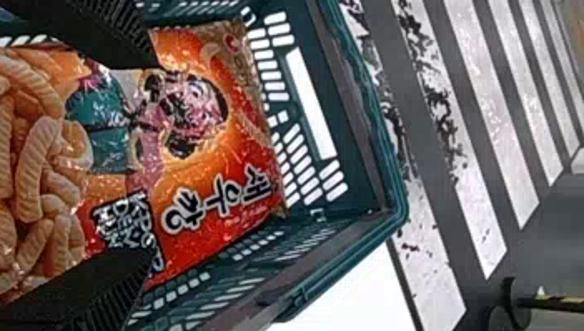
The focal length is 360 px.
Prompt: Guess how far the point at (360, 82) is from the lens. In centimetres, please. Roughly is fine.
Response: 24 centimetres

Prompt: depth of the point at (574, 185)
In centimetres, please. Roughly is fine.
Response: 387 centimetres

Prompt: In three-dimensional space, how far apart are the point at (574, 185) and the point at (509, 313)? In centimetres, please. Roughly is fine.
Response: 236 centimetres

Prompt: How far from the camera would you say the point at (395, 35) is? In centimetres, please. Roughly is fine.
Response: 207 centimetres

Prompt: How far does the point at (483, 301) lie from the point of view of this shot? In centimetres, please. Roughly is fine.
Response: 216 centimetres

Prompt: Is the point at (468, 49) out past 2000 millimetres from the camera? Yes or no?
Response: Yes

